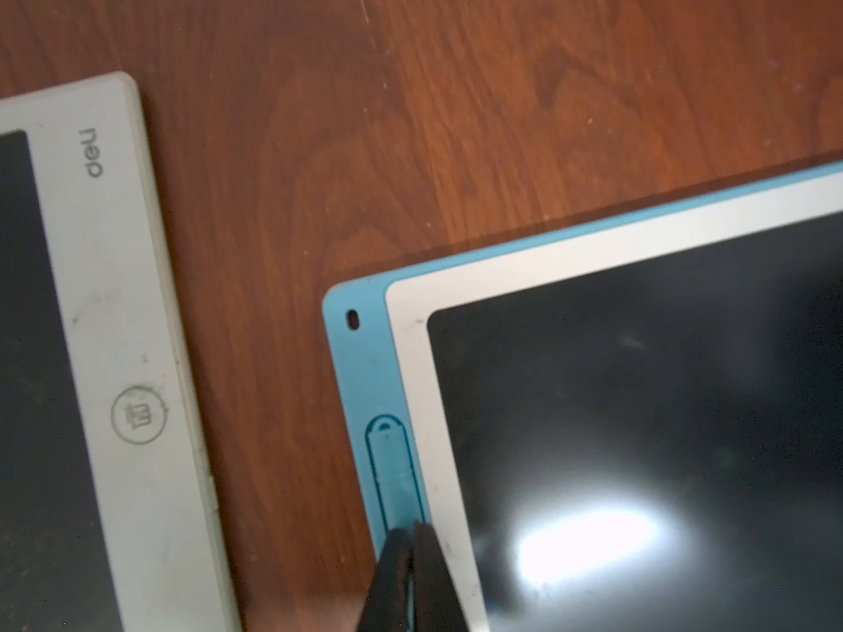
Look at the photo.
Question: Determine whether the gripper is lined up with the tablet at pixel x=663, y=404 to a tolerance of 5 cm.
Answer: No

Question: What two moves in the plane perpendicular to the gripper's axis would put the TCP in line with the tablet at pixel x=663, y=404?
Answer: Right 6.2 cm / up 2.7 cm

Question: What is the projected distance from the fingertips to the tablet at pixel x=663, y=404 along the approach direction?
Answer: 1.5 cm

